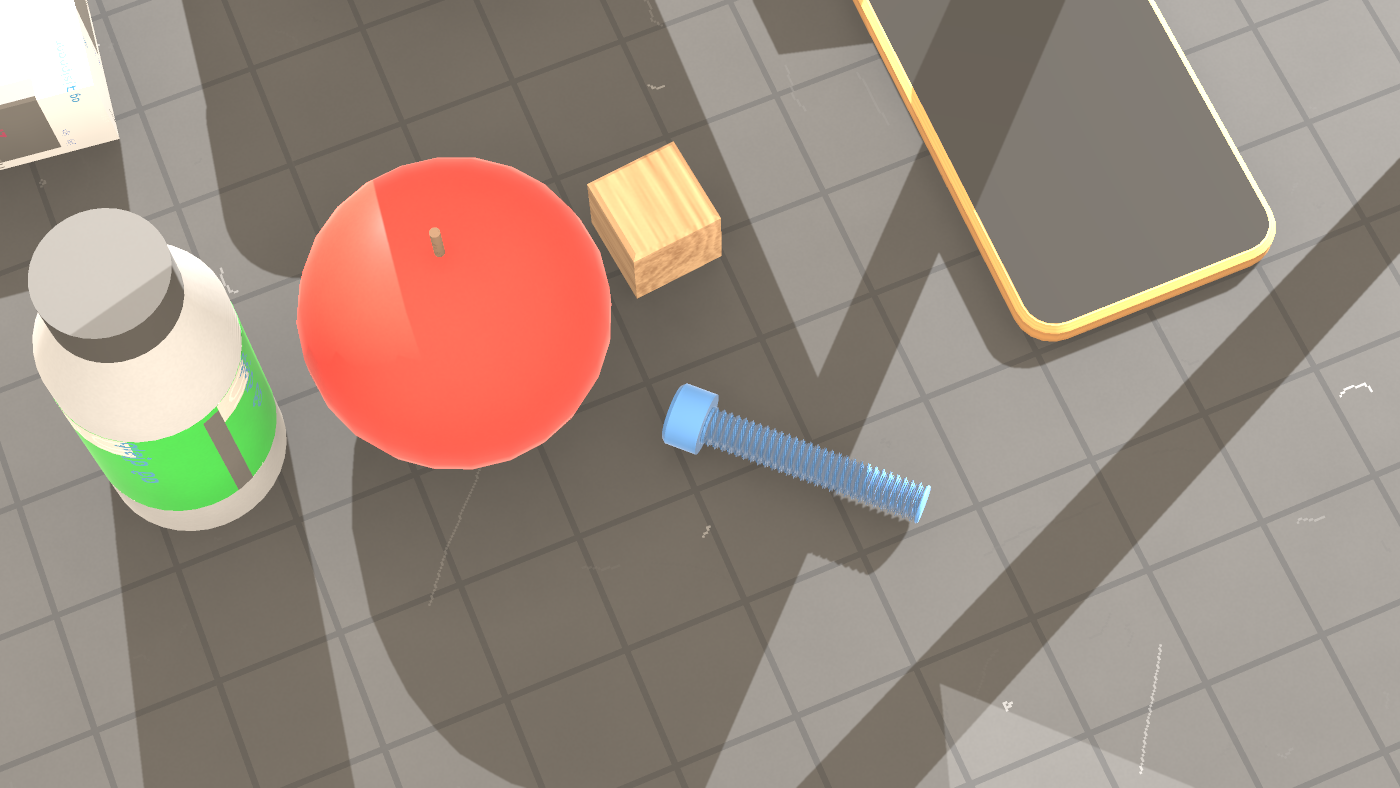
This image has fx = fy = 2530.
### So how far away from us is the bottle seen at (153, 371) in this picture? Measure in meters.
0.540 m

### So how far away from us is the bolt seen at (784, 453) in this picture? Measure in meters.
0.607 m

### So how far away from us is the cube seen at (655, 219) in this picture? Measure in meters.
0.617 m

### So how far away from us is the spot at (914, 502) in this picture? Measure in meters.
0.603 m

### So how far away from us is the spot at (1329, 560) in this picture? Measure in meters.
0.607 m

